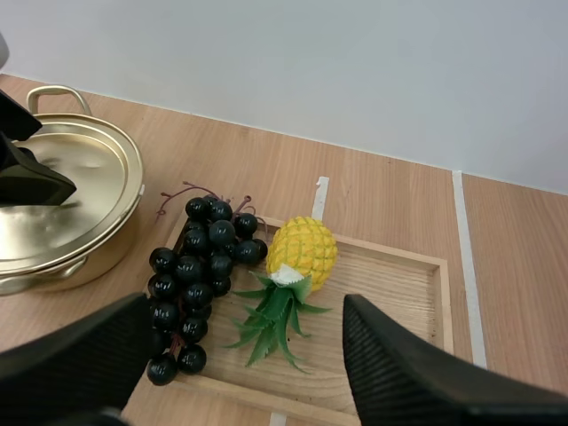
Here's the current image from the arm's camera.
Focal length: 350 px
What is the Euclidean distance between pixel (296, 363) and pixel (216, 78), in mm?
318 mm

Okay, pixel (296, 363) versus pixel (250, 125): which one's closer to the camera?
pixel (296, 363)

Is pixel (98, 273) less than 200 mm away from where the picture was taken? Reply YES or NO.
NO

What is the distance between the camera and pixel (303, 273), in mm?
267 mm

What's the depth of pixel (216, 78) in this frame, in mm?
399 mm

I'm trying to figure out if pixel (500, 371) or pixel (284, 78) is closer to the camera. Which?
pixel (500, 371)

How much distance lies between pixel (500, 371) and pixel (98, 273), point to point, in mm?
363 mm

